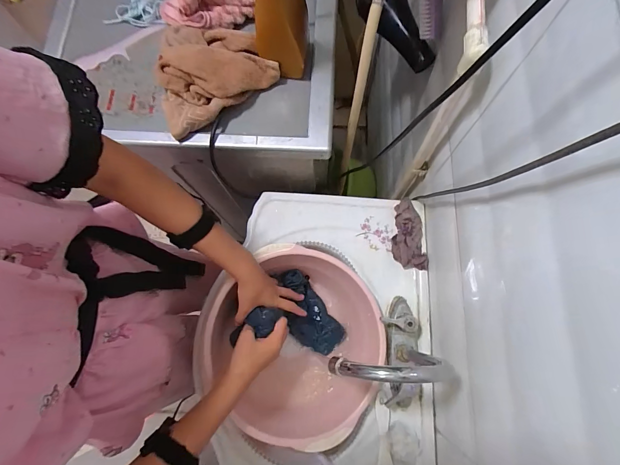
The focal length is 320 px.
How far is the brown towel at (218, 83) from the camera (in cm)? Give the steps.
Edge pixels: (156, 74), (280, 74)
Physical size: about 22.1 cm
Size in pixels = 280 - 156 = 124 px
Distance = focal length * physical size / size in pixels = 320 * 22.1 / 124 = 57.0 cm
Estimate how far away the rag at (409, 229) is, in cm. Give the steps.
Edge pixels: (407, 197), (419, 270)
Physical size: about 14.8 cm
Size in pixels = sqrt((419 - 407)^2 + (270 - 197)^2) = 74 px
Distance = focal length * physical size / size in pixels = 320 * 14.8 / 74 = 64.0 cm
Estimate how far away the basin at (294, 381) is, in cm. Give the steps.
Edge pixels: (297, 244), (297, 450)
Physical size: about 39.3 cm
Size in pixels = 450 - 244 = 206 px
Distance = focal length * physical size / size in pixels = 320 * 39.3 / 206 = 61.0 cm
